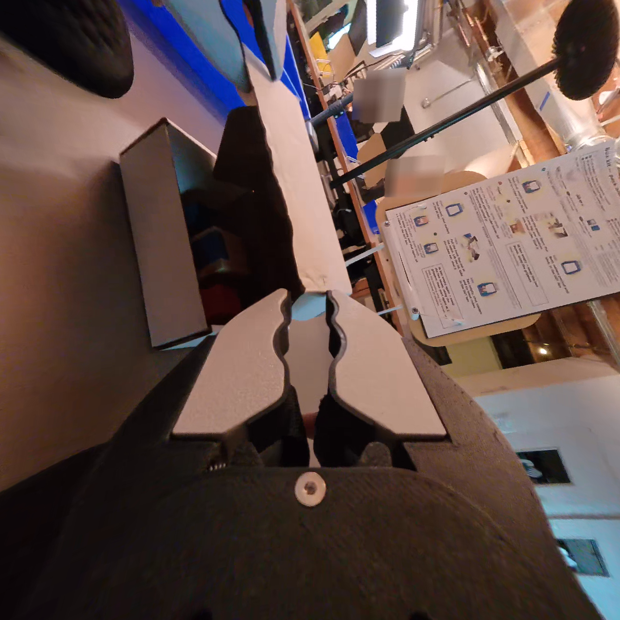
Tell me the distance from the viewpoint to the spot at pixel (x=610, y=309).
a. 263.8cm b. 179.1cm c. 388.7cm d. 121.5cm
c
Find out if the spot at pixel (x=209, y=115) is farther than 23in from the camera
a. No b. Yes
a
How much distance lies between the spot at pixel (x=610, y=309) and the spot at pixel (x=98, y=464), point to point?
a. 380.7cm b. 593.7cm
b
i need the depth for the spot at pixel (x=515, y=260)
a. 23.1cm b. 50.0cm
b
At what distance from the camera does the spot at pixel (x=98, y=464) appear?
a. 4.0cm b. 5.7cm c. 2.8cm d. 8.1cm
b
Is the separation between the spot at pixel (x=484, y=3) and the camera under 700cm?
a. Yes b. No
a
